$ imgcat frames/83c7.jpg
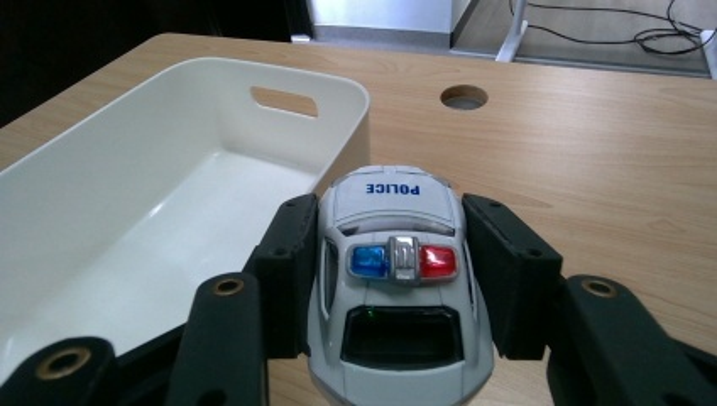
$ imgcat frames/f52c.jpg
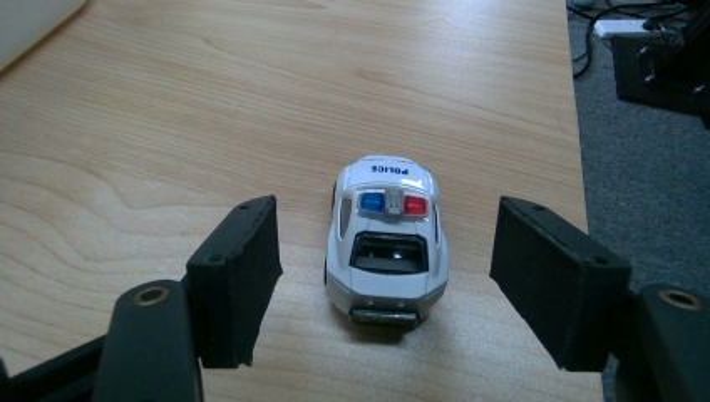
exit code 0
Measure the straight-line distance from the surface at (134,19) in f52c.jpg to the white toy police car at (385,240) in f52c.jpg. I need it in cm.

21.4 centimeters

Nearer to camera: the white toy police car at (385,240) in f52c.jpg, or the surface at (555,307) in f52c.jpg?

the surface at (555,307) in f52c.jpg

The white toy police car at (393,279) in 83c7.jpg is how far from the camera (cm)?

7.6 centimeters

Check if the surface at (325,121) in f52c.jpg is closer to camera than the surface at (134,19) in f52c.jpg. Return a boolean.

true

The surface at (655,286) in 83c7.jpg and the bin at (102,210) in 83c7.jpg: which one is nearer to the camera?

the surface at (655,286) in 83c7.jpg

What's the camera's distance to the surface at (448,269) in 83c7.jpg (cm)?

7.9 centimeters

